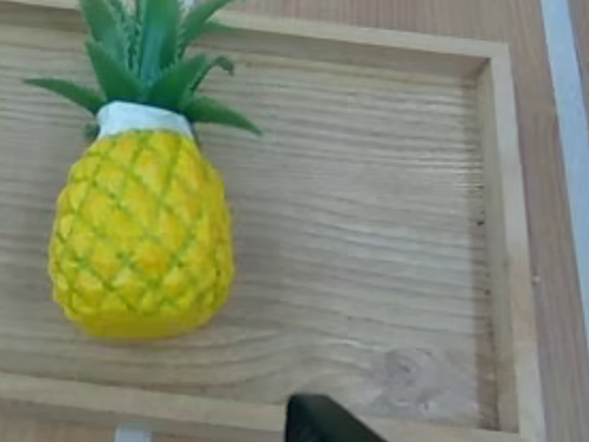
Query: Tell me the distance between the camera and the point at (502, 327). [inches] Roughly is fine.
Result: 12
Query: Estimate the camera's range to the point at (410, 41). [inches] Roughly is fine.
Result: 13
Query: By how much does the camera's distance to the point at (421, 9) exceed its distance to the point at (244, 404)? [inches] Roughly is fine.
Result: 4
Query: is the point at (555, 127) further away than 10 in from cam
Reply YES or NO.
Result: YES.
Query: how far is it the point at (451, 261) to the point at (244, 404)
[inches] Roughly is fine.
Result: 4
Query: Quick check: how far is the point at (502, 327) from the point at (421, 9)? [inches] Roughly is fine.
Result: 6
